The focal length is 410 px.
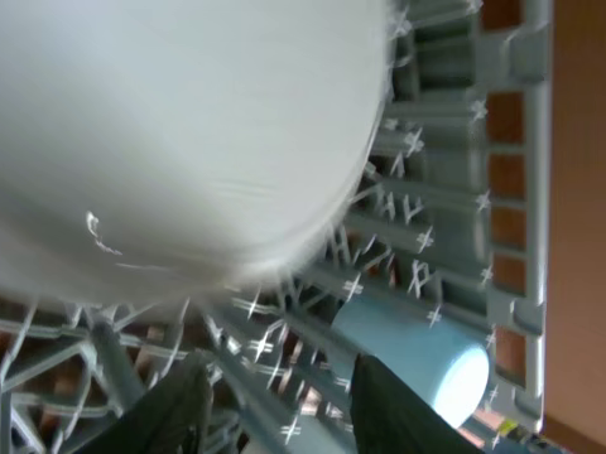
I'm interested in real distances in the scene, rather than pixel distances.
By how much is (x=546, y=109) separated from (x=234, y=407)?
0.888 feet

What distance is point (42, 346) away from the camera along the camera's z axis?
19.2cm

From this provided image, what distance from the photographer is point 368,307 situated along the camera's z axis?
0.282 m

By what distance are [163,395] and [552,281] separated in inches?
21.47

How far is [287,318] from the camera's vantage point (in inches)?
10.70

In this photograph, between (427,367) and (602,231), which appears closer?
(427,367)

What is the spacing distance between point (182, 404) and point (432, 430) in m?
0.042

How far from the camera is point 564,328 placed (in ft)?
1.715

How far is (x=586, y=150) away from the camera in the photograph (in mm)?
413

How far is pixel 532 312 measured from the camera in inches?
12.46

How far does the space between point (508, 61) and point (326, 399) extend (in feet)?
0.785

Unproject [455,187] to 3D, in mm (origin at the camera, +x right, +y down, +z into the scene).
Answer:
(107, -28, 295)

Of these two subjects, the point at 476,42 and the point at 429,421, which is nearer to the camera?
the point at 429,421

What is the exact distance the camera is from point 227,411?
26.4cm

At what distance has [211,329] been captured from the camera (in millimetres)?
245

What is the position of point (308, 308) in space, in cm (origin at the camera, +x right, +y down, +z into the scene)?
(0.3, 5.7, 28.7)
